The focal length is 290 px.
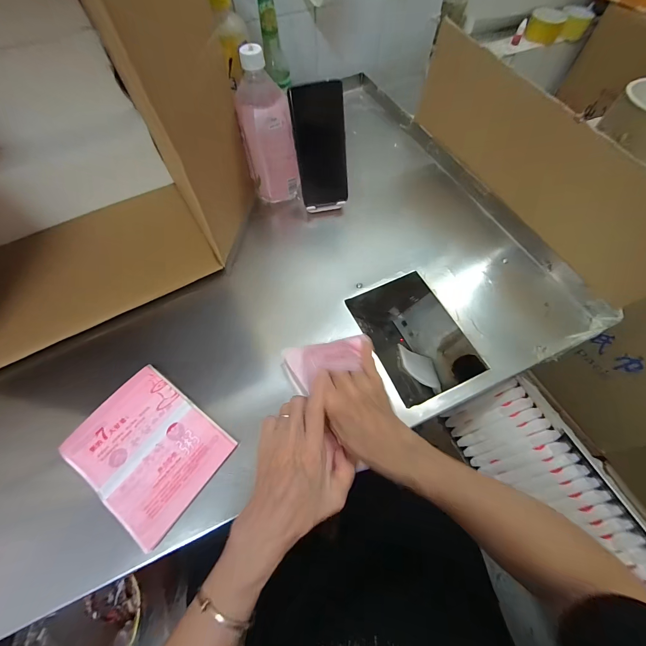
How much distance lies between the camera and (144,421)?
1.126ft

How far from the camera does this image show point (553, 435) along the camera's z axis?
1.200 ft

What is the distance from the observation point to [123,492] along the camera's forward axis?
305mm

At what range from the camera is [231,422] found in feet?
1.783

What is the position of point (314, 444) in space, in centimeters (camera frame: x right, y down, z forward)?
(-0.8, 11.8, 28.1)

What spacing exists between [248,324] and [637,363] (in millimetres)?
648

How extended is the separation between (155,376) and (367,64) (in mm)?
767

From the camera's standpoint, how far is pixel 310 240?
52.2 cm

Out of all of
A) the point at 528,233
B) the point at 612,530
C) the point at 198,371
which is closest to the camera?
the point at 612,530

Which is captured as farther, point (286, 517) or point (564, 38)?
point (564, 38)

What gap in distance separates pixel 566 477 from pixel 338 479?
0.295m

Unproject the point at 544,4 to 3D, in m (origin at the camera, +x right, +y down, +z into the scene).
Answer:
(0.616, -0.884, 0.801)

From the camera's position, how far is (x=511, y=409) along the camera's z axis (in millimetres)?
395

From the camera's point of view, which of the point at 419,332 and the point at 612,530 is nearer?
the point at 612,530

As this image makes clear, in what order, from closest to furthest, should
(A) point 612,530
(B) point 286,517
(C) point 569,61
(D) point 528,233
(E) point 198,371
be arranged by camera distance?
(B) point 286,517
(A) point 612,530
(D) point 528,233
(E) point 198,371
(C) point 569,61

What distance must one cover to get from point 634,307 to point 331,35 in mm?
744

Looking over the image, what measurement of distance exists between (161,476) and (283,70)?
24.47 inches

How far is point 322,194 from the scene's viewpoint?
0.489 meters

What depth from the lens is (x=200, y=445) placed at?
331 millimetres

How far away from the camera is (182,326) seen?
1.534ft

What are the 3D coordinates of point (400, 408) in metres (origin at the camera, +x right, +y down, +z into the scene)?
(0.095, 0.106, 0.357)

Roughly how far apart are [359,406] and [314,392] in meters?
0.048

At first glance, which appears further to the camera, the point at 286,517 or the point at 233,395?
the point at 233,395
